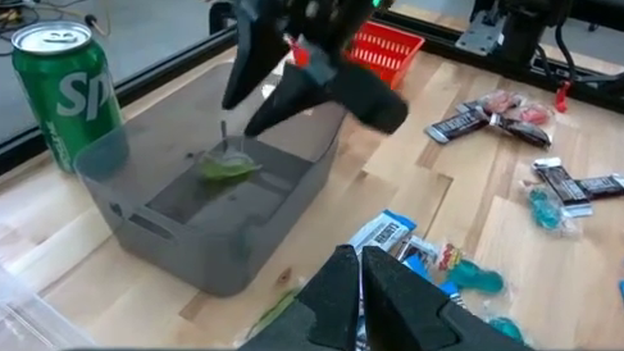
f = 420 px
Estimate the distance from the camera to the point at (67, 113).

33.6 centimeters

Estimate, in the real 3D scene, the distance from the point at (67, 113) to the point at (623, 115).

66.3 centimeters

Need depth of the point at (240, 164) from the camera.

40.0 centimeters

